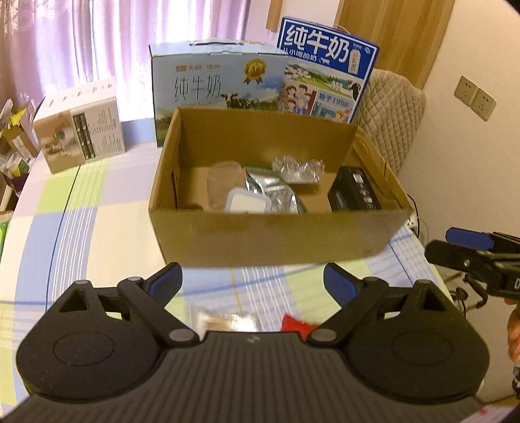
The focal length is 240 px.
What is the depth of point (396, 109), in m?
0.675
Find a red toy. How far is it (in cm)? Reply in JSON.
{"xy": [294, 323], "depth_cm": 25.3}
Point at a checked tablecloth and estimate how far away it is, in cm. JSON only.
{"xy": [97, 234], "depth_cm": 32.0}
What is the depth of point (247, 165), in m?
0.455
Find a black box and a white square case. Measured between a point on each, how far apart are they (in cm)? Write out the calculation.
Black box: at (352, 193), depth ≈ 35.5 cm
White square case: at (248, 204), depth ≈ 34.5 cm
Difference across the image ≈ 16.2 cm
Depth difference = 35.5 - 34.5 = 1.0 cm
Total distance = sqrt(difference across the image^2 + depth difference^2) = sqrt(16.2^2 + 1.0^2) = 16.2 cm
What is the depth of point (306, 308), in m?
0.303
